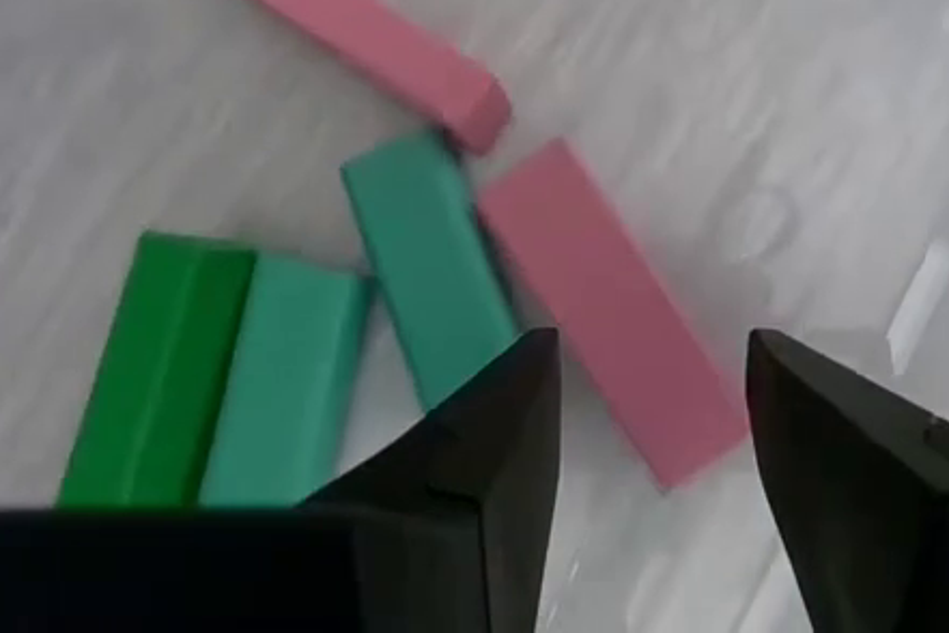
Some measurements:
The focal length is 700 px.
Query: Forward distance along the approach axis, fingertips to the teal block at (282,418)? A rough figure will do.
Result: About 3 cm
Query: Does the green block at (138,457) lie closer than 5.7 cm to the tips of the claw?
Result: Nope
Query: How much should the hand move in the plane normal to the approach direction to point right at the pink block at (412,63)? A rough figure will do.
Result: 5 cm left and 4 cm up
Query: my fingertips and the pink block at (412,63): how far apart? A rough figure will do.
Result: About 8 cm
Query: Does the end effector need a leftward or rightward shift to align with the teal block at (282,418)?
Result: Left
